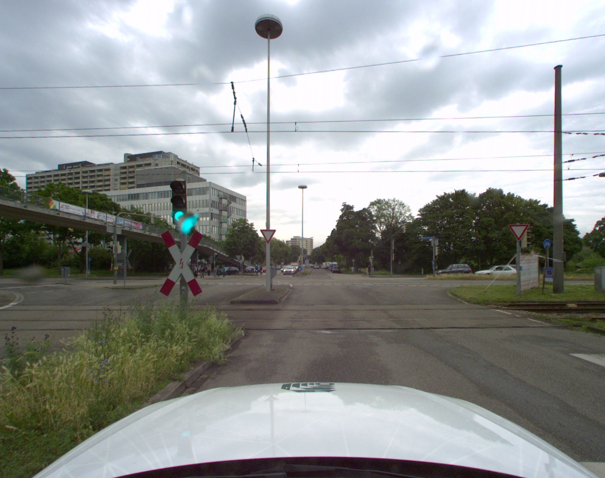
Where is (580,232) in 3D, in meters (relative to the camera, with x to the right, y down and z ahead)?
(42.55, -0.96, 49.71)

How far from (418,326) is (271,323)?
3.82m

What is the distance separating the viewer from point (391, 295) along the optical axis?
50.6 ft

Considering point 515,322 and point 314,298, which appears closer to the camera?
point 515,322

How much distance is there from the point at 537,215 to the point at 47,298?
61.5 m

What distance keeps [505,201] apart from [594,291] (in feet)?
133

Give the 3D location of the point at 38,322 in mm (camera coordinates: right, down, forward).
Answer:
(-7455, 2344, 9079)

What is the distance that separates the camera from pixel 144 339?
4.56 meters

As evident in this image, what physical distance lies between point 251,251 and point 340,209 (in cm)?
2504

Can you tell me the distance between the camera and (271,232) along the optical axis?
17128 mm

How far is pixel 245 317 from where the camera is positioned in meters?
9.60

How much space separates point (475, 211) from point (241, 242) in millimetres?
39150

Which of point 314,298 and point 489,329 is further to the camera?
point 314,298

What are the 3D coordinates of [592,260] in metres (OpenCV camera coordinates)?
(67.39, 5.04, 75.05)

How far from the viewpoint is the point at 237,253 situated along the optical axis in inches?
2053

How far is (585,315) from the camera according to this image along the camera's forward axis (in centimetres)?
1077

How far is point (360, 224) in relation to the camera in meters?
65.6

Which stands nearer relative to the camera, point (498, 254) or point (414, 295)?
point (414, 295)

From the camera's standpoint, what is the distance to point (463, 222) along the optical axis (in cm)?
5144

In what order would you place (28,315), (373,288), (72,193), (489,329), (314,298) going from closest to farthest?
1. (489,329)
2. (28,315)
3. (314,298)
4. (373,288)
5. (72,193)

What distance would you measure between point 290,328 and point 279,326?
0.36m

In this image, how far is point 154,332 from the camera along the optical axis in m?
5.28

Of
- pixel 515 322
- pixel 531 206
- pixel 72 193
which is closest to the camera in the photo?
pixel 515 322
